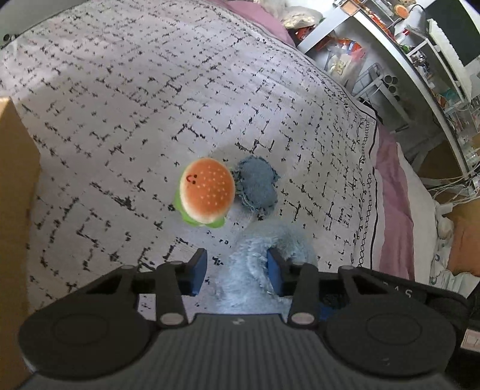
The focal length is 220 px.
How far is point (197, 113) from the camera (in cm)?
24.8
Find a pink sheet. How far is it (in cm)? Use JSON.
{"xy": [393, 210], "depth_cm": 39.0}
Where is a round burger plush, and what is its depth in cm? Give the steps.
Position in the image: (207, 192)
Edges: (181, 178), (232, 203)
Span in pixels = √((232 − 181)² + (203 − 178)²) = 57 px
Physical span ≈ 4.9 cm
Distance = focal length × physical span ÷ span in pixels = 220 × 4.9 ÷ 57 = 18.9 cm
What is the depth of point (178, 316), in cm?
6.1
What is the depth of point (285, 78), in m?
0.39
